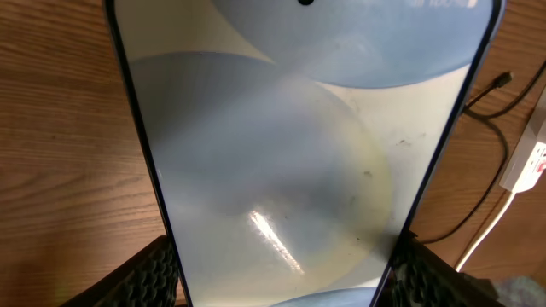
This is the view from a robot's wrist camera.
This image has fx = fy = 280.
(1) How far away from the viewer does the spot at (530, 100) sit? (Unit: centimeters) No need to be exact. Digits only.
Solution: 41
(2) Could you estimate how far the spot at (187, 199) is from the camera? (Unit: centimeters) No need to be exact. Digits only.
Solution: 7
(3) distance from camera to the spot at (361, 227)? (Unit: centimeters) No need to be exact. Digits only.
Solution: 8
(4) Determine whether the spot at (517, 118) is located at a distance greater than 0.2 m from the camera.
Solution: yes
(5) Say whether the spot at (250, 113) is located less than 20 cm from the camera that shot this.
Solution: yes
